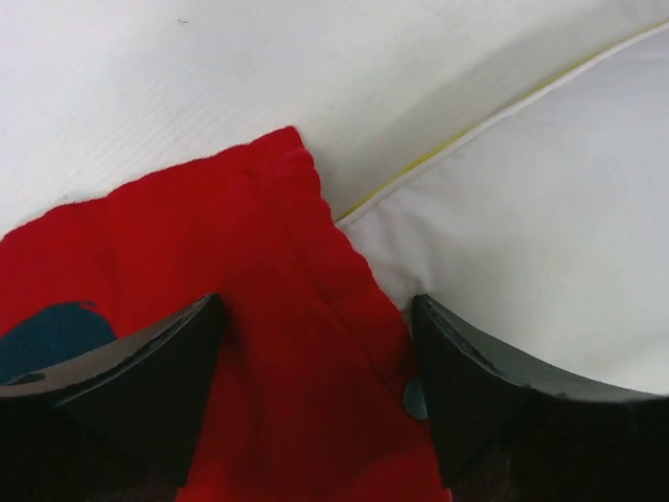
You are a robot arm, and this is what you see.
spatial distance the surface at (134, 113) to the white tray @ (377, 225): not in this picture
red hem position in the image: (261, 272)
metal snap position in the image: (414, 397)
